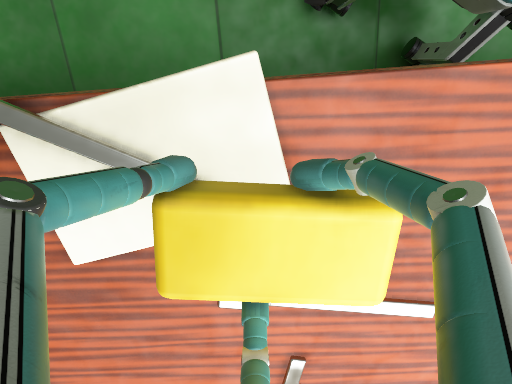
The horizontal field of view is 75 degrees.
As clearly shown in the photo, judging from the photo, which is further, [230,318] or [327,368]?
[327,368]

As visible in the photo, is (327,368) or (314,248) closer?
(314,248)

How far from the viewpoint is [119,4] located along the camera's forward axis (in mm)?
921

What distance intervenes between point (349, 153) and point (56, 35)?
101.0 centimetres

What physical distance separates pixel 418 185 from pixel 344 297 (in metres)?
0.089

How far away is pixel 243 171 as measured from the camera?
0.944ft

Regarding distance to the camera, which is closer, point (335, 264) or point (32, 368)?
point (32, 368)

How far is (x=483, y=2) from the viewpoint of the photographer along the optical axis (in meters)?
0.617

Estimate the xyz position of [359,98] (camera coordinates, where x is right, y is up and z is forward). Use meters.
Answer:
(0.084, 0.076, 0.272)

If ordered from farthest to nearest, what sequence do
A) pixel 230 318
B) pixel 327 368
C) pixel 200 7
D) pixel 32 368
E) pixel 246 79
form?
pixel 200 7, pixel 327 368, pixel 230 318, pixel 246 79, pixel 32 368

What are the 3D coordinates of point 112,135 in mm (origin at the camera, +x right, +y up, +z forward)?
(-118, 46, 275)

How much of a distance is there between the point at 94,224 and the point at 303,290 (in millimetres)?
221

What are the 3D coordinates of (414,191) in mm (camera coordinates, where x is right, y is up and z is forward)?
(47, 0, 99)

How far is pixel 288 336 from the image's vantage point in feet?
1.193

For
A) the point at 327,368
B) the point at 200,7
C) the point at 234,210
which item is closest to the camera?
the point at 234,210

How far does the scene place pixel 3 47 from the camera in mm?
958

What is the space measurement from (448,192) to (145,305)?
1.076 feet

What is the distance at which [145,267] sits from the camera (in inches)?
12.97

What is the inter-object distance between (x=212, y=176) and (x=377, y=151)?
5.67 inches

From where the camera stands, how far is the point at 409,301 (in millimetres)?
342

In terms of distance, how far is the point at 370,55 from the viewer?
3.202ft

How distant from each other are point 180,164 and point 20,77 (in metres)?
1.113

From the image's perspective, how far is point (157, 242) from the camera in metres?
0.159
